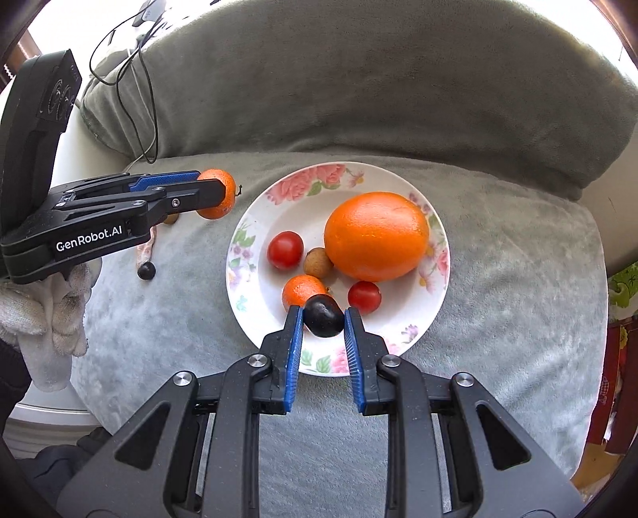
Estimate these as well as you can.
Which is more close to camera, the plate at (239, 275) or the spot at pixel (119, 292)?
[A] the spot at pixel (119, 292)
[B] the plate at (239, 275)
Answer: B
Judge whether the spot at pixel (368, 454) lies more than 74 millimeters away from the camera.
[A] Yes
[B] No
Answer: A
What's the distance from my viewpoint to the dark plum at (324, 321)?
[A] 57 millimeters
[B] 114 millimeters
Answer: B
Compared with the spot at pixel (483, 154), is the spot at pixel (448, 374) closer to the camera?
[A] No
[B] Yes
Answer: B
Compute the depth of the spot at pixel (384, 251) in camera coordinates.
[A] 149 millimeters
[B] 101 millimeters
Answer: A
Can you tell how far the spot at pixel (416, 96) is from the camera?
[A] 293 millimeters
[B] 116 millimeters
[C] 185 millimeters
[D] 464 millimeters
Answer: C
